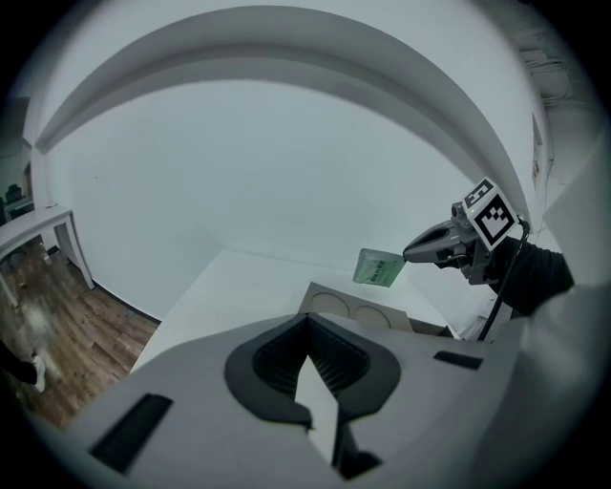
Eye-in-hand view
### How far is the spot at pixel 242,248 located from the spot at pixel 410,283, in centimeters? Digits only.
72.2

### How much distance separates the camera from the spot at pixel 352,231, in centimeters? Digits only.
49.0

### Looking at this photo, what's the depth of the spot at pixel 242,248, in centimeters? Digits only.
49.0

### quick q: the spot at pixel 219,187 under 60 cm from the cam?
yes

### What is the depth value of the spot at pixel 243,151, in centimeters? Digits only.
36.5

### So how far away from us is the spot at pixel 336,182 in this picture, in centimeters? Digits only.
42.2

